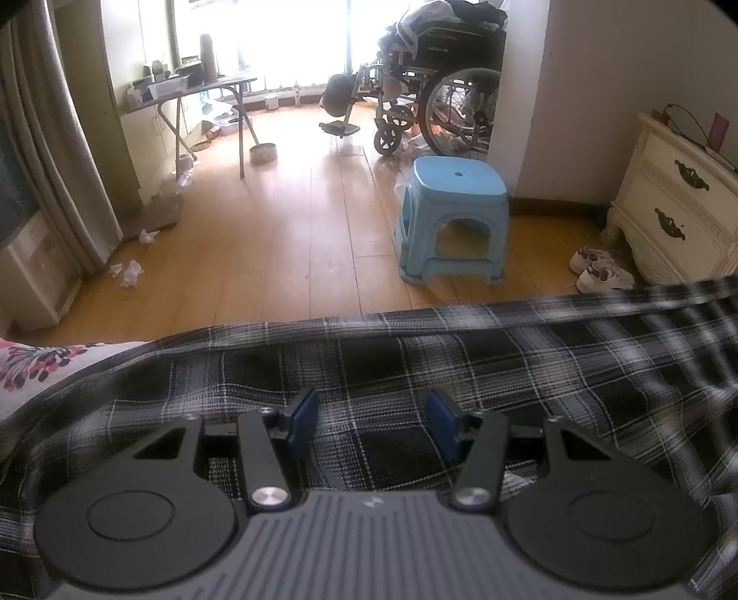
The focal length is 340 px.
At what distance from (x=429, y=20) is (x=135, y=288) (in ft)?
4.664

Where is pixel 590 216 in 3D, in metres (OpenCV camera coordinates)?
(0.907, -0.402, 1.182)

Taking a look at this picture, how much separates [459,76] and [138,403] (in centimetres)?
147.5

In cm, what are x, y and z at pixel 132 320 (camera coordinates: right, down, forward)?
(-69.8, 2.1, 81.4)

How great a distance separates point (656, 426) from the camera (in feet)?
0.467

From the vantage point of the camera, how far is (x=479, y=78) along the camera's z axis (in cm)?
110.7

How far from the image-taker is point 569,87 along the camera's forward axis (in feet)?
2.601

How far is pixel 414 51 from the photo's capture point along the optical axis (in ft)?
3.461

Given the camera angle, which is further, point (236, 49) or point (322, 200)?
point (236, 49)

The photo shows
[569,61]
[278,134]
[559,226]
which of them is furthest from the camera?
[278,134]

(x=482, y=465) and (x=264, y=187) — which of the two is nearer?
(x=482, y=465)

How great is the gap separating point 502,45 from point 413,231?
3.165ft

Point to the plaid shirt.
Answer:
[461, 369]

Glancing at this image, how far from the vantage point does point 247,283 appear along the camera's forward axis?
0.915 meters

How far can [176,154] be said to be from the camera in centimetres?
131.9

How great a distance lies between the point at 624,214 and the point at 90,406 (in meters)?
1.406

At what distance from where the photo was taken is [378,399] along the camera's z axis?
0.531ft

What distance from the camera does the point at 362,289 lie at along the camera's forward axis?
0.910 meters
